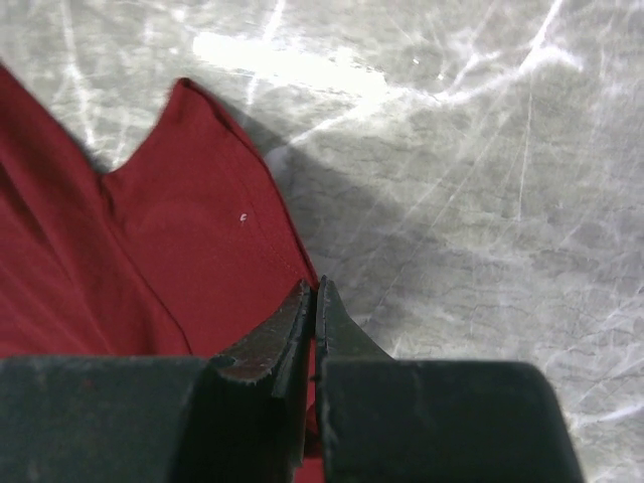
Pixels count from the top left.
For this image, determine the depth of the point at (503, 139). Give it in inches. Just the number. 7.1
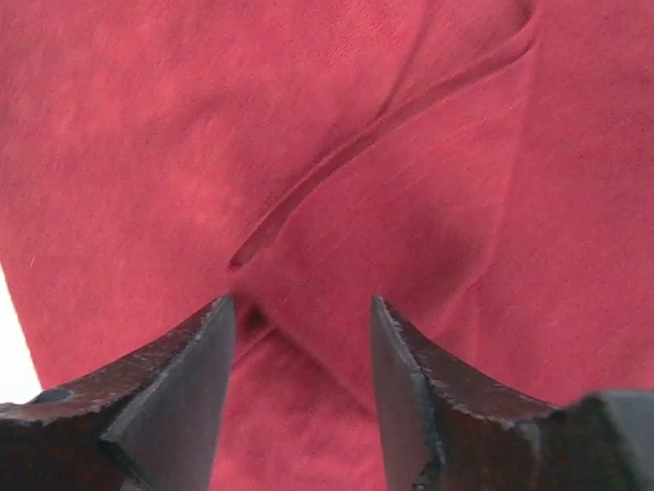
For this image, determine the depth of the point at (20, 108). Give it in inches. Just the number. 5.8
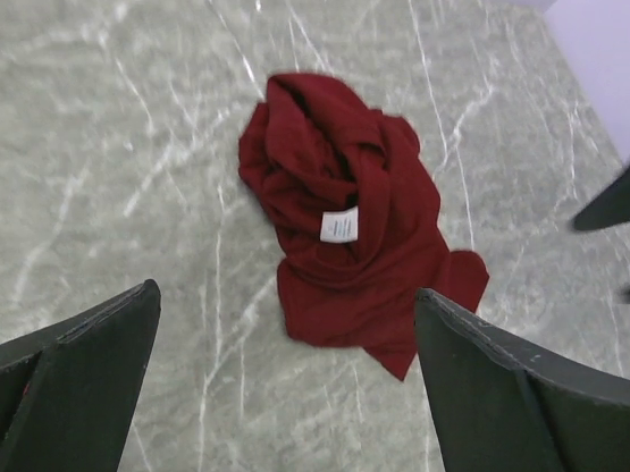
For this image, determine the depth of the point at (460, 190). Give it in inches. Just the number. 21.5
